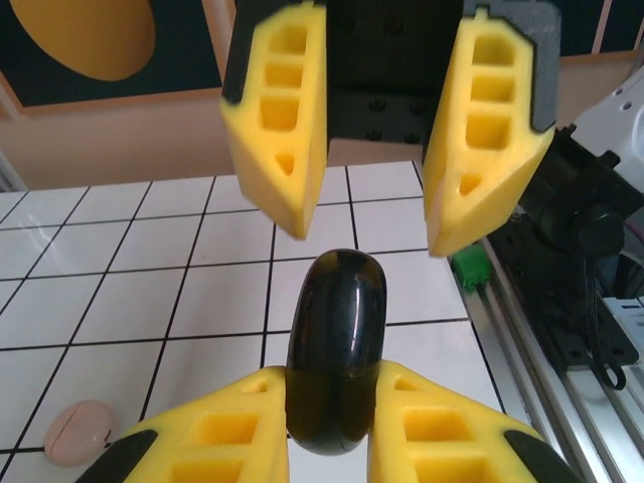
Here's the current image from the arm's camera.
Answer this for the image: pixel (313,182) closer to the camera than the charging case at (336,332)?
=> no
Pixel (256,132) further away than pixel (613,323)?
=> no
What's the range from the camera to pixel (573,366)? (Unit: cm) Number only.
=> 33.2
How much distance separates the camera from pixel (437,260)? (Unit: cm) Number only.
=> 44.4
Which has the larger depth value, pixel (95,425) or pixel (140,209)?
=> pixel (140,209)
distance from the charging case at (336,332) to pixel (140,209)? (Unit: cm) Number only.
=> 55.3
